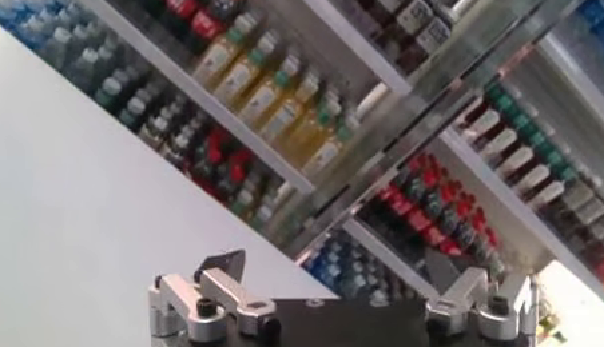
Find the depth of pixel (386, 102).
Around 1331 mm.
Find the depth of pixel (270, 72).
Around 1088 mm.
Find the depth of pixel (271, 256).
Around 613 mm.
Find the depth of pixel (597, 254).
Around 1320 mm.
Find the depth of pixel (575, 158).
Around 1202 mm.
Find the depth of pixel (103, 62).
Around 1133 mm.
